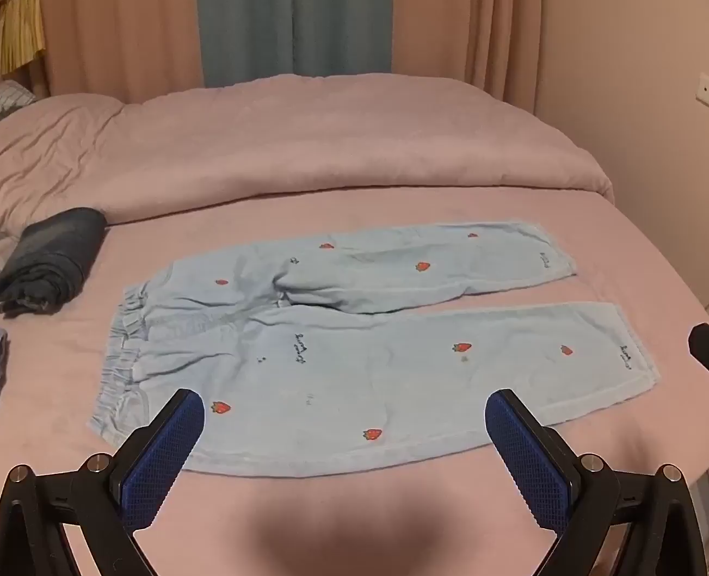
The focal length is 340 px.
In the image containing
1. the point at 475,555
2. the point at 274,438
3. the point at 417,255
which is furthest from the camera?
the point at 417,255

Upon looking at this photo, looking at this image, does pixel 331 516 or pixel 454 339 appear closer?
pixel 331 516

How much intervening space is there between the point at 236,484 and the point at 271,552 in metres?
0.078

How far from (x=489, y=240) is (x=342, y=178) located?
0.957ft

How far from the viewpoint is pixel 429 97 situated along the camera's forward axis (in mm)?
953

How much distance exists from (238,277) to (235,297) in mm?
42

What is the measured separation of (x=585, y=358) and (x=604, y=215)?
478mm

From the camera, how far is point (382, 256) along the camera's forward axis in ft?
1.702

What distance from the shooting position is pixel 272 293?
46.1 centimetres

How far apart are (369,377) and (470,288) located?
21.4cm

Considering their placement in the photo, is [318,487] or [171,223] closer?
[318,487]

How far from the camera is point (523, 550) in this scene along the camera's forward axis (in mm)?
221

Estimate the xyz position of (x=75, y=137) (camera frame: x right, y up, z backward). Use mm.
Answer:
(-875, 482, -698)

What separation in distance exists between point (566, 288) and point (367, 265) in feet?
1.097

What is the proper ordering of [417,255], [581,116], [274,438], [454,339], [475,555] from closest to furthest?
[475,555], [274,438], [454,339], [417,255], [581,116]

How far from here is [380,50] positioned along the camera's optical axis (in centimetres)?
105.8

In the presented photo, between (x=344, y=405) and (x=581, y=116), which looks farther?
(x=581, y=116)

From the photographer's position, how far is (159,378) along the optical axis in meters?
0.356

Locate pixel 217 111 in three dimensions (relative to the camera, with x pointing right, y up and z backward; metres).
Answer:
(-0.415, 0.546, -0.865)

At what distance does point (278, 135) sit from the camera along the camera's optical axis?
2.321 feet

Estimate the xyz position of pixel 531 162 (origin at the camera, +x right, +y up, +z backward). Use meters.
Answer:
(0.408, 0.285, -0.651)

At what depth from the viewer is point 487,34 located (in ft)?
3.216

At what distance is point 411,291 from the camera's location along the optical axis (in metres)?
0.469
